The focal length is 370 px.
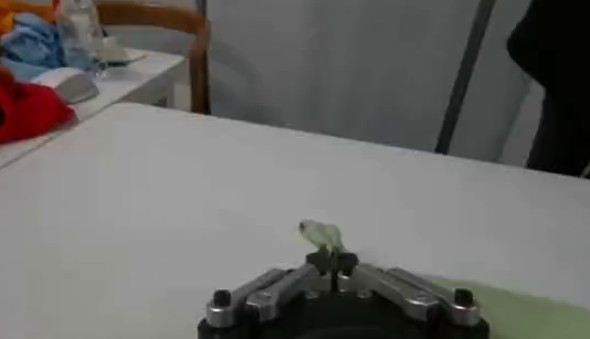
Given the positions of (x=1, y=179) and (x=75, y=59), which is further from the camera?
(x=75, y=59)

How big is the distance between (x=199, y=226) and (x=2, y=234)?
0.543ft

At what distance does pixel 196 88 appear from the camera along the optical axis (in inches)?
48.65

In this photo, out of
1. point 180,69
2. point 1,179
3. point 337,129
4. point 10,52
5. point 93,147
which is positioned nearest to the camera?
point 1,179

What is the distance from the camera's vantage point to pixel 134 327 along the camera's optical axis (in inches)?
10.33

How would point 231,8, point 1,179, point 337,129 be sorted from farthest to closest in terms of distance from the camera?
point 337,129 > point 231,8 > point 1,179

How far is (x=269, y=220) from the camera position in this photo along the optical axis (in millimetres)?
375

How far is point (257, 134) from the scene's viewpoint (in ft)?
1.768

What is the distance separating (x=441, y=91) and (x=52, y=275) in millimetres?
1723

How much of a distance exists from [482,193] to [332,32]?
137.3cm

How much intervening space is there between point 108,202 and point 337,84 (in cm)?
151.6

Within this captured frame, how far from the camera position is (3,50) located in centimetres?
58.3

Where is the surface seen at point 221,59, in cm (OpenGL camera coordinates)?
(-36.1, 54.6, -181.7)

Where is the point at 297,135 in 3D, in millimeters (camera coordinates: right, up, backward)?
(5, 51, -548)

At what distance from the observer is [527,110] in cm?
158.4

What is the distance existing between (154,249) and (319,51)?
1.536 metres

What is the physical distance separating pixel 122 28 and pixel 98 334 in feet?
6.298

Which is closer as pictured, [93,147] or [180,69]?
[93,147]

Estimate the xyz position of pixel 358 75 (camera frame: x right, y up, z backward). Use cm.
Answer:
(30.5, 44.9, -173.2)

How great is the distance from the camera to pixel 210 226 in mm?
359

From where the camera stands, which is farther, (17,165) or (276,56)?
(276,56)

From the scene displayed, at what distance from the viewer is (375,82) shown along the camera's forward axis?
1733 millimetres

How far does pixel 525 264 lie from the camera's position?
0.352 metres
